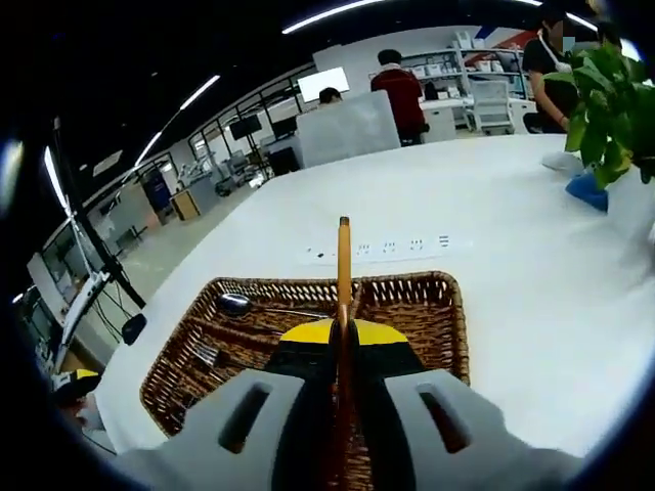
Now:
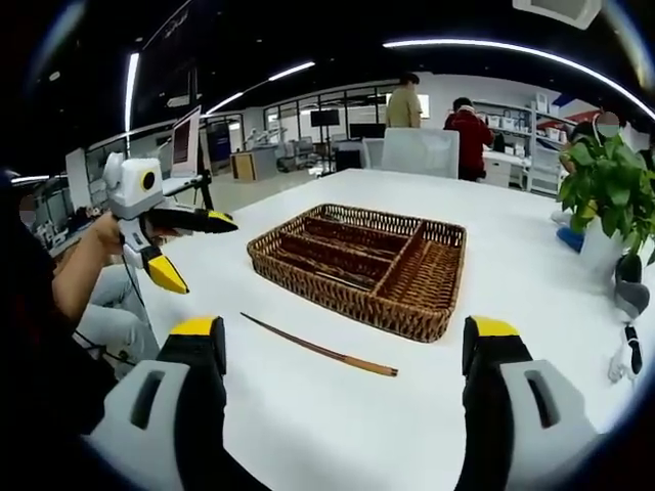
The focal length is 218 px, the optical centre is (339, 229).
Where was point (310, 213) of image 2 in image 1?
[198, 305]
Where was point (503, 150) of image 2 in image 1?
[436, 97]
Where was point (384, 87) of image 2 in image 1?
[298, 74]
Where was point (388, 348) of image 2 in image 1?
out of view
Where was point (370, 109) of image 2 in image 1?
[290, 102]
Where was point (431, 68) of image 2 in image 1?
[339, 40]
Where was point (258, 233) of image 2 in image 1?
[166, 339]
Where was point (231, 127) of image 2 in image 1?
[164, 169]
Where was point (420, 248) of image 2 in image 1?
hidden
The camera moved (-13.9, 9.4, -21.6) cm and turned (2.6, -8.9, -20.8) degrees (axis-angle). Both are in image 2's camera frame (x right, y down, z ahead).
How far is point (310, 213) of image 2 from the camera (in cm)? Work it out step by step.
Same point in image 1: (198, 305)
Lens distortion: too large to triangulate
Estimated depth ≈ 52.0 cm
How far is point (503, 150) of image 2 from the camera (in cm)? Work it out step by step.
Same point in image 1: (436, 97)
Lens distortion: too large to triangulate
Estimated depth ≈ 329.8 cm
